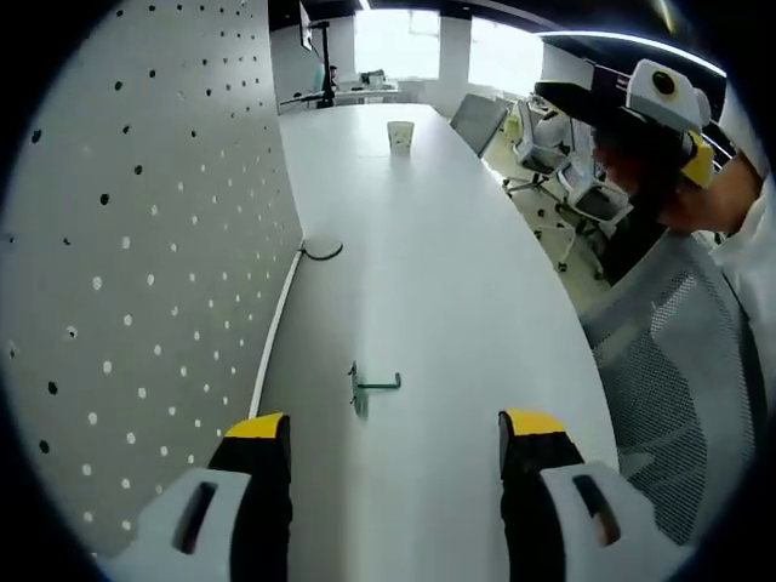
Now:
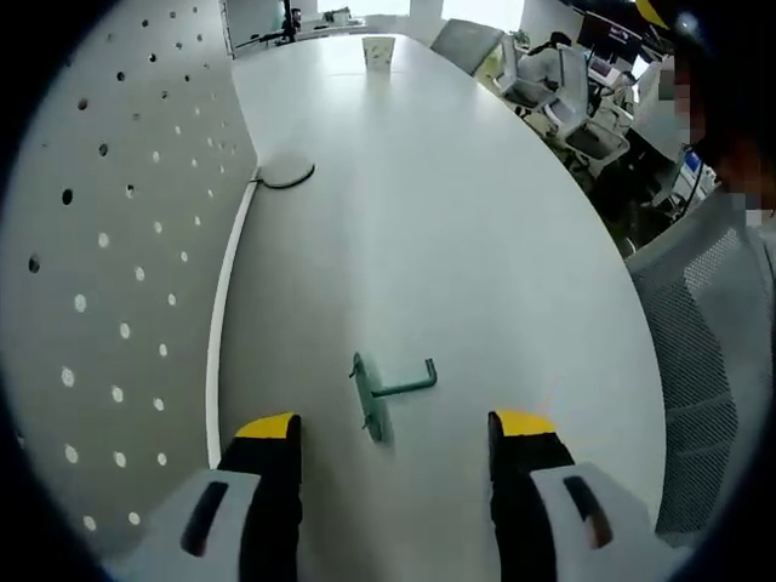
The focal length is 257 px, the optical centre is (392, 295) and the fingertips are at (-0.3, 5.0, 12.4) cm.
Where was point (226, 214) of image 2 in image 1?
[275, 278]
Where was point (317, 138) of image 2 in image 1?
[347, 217]
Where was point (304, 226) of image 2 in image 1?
[333, 288]
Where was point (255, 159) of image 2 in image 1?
[300, 231]
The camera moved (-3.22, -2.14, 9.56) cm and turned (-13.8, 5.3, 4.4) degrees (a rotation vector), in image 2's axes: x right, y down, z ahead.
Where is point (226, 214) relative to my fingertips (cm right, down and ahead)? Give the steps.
Match in image 1: (275, 278)
Lens distortion: too large to triangulate
Depth by eye ~ 15.0 cm
Right of the camera ~ -12.0 cm
Down from the camera ~ -5.9 cm
Offset = (right, down, depth) - fingertips = (-12.0, -5.9, 15.0) - (-0.3, 5.0, 12.4) = (-11.7, -10.9, 2.6) cm
Between the fingers? no
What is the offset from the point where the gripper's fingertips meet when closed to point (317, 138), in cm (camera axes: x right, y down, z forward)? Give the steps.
Match in image 1: (347, 217)
Lens distortion: too large to triangulate
Depth by eye ~ 23.3 cm
Right of the camera ~ -8.2 cm
Down from the camera ~ -17.1 cm
Offset = (right, down, depth) - fingertips = (-8.2, -17.1, 23.3) - (-0.3, 5.0, 12.4) = (-7.9, -22.1, 10.9) cm
Between the fingers? no
